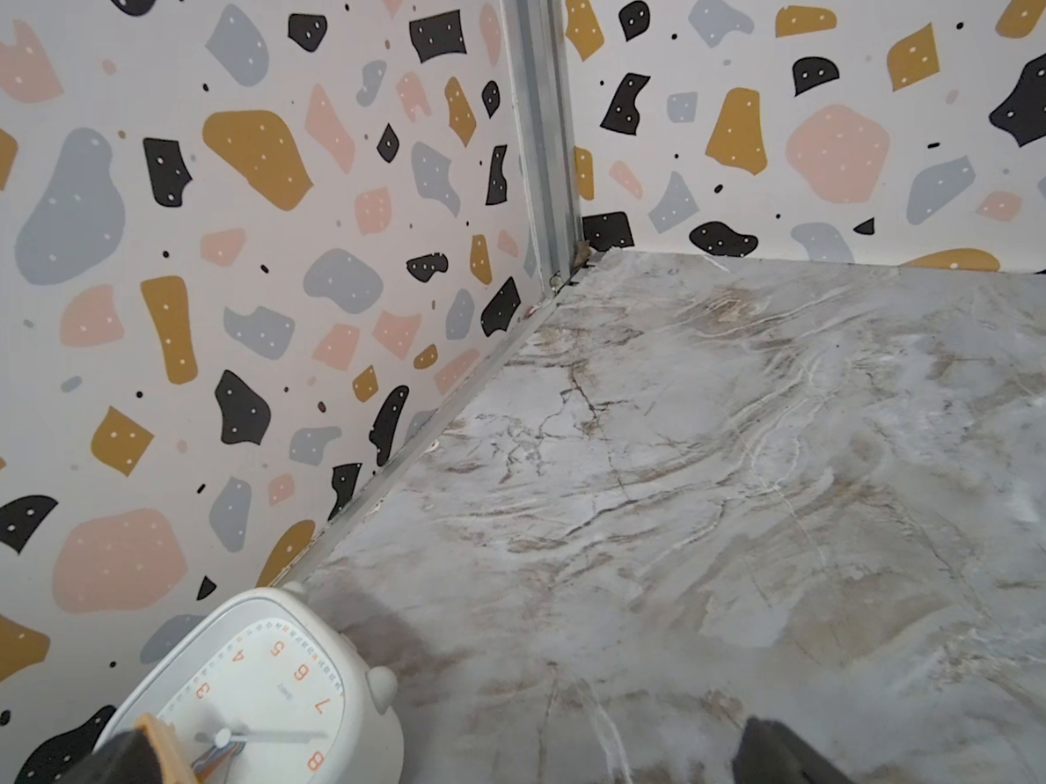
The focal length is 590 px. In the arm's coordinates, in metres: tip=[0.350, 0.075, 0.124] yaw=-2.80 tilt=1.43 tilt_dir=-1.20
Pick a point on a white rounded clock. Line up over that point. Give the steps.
White rounded clock: at (273, 743)
Going straight down, the gripper lands: below the picture
Gap right in the picture: about -0.075 m
Gap up in the picture: about 0.058 m
Picture right, in the arm's axes = (cos(yaw), sin(yaw)) = (cos(-2.80), sin(-2.80)) = (-0.942, -0.335)
Picture up, in the arm's axes = (-sin(yaw), cos(yaw)) = (0.335, -0.942)
Move = gap right * picture right + gap up * picture up = -0.075 * (-0.942, -0.335) + 0.058 * (0.335, -0.942) = (0.090, -0.030) m
New position = tip + move = (0.350, 0.075) + (0.090, -0.030) = (0.440, 0.045) m
Distance to move = sqrt(0.090^2 + (-0.030)^2) = 0.095 m
Already lined up (within 0.02 m)? 0.095 >= 0.02, so no
